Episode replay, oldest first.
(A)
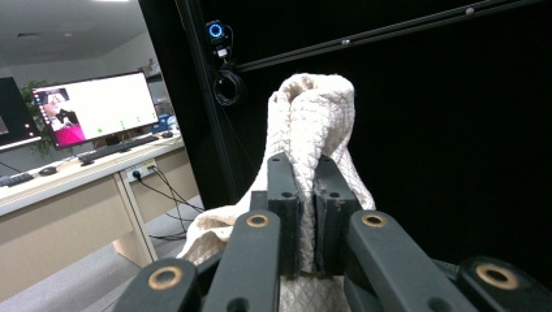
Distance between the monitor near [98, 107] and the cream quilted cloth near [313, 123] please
~193.7 centimetres

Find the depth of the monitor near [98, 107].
~169.1 centimetres

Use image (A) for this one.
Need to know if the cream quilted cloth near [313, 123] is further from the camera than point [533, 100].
No

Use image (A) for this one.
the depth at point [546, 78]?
~74.1 centimetres

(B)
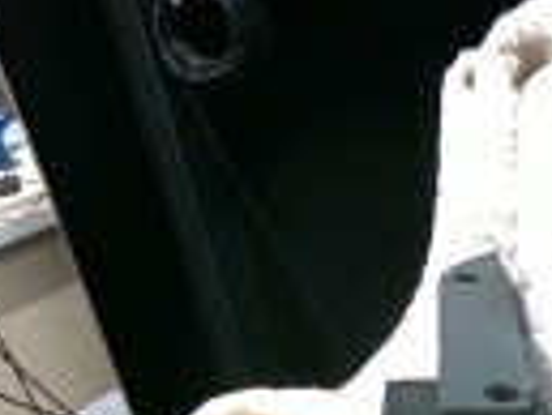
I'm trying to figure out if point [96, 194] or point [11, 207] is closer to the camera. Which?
Point [96, 194]

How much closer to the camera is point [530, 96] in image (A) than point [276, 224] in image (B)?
69.8 centimetres

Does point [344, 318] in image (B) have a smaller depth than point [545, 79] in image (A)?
No

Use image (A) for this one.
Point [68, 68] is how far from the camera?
~576.1 centimetres

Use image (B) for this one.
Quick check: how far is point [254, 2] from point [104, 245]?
~44.7 centimetres

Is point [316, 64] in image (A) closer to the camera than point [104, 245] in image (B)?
Yes

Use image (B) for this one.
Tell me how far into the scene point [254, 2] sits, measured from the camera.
~132.3 centimetres

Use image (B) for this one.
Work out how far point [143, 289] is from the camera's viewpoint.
~153.2 centimetres

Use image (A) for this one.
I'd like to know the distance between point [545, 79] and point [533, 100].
~5.6 centimetres

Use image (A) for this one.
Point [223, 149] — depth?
~149.5 centimetres

